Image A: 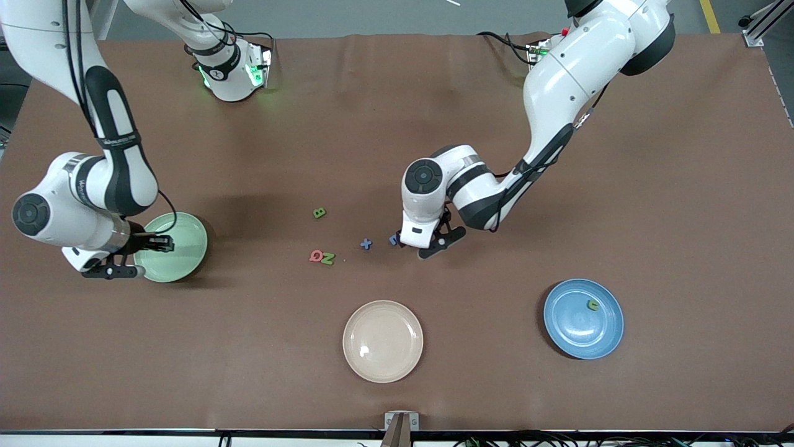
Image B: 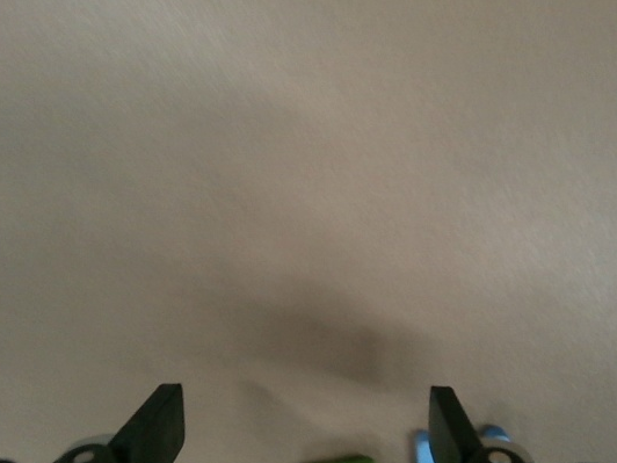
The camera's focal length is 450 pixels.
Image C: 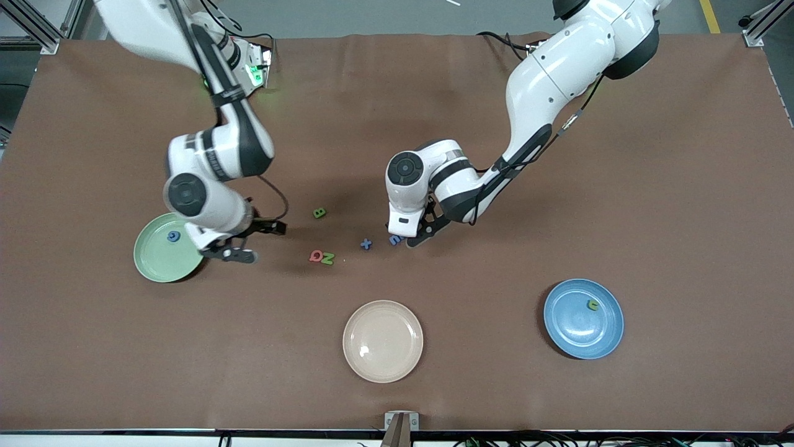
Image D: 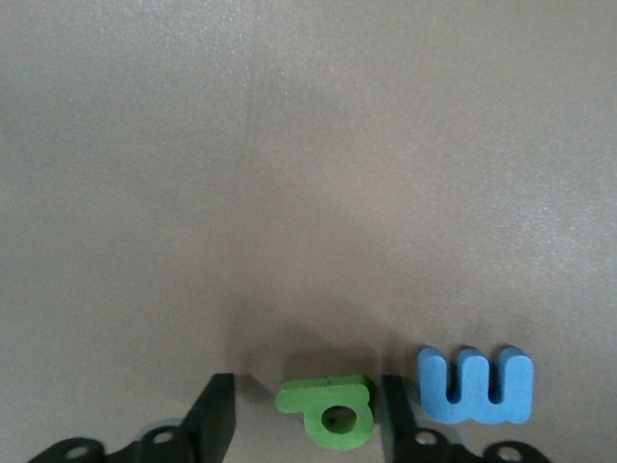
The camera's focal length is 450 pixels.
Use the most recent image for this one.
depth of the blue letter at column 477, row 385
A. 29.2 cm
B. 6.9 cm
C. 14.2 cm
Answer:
C. 14.2 cm
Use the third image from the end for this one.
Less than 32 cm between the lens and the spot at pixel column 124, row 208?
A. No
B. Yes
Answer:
B. Yes
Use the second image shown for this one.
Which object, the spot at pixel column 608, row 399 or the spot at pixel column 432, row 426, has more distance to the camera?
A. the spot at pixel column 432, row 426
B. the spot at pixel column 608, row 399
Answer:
B. the spot at pixel column 608, row 399
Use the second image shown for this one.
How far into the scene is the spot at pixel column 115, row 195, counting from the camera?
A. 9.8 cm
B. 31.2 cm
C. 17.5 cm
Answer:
C. 17.5 cm
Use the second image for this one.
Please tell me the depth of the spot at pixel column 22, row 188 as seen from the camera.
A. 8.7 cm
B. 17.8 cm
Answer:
B. 17.8 cm
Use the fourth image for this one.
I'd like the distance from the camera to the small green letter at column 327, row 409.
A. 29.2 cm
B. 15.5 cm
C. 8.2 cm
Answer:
B. 15.5 cm
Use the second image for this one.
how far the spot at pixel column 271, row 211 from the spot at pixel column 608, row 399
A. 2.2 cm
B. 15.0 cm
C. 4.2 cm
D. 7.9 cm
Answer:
B. 15.0 cm
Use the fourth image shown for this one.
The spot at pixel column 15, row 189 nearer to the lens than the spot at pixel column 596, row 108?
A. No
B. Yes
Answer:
A. No
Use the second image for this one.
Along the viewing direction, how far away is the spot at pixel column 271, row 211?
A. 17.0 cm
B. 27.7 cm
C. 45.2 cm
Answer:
A. 17.0 cm
